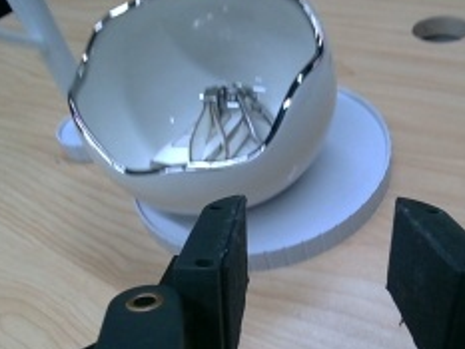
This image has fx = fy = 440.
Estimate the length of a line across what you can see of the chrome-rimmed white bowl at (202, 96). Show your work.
Physical size ≈ 13.2 cm
Opposite edges: (68, 99), (336, 92)
Size in pixels = √((336 - 68)² + (99 - 92)²) = 268 px
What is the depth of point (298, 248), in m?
0.228
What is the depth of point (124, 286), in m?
0.244
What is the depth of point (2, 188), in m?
0.321
